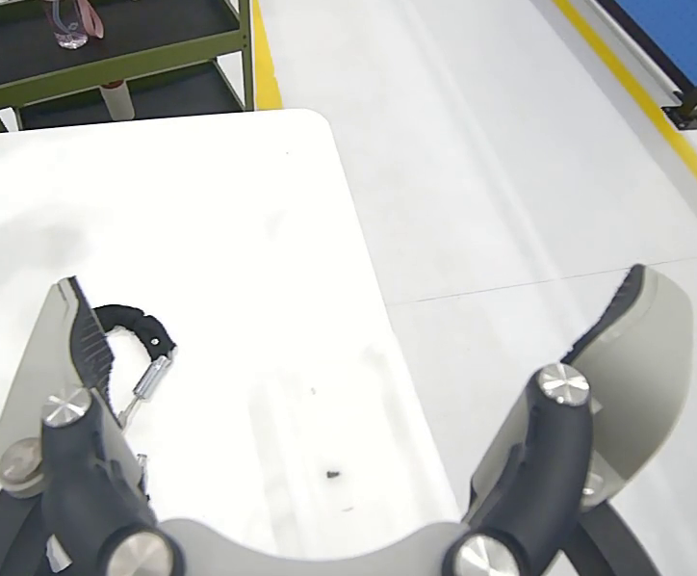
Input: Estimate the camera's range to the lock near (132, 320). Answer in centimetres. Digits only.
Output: 56.0
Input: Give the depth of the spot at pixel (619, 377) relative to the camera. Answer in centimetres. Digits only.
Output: 8.4
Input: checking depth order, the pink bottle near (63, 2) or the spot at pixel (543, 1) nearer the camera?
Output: pink bottle near (63, 2)
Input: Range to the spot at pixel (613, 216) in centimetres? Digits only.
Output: 156.8
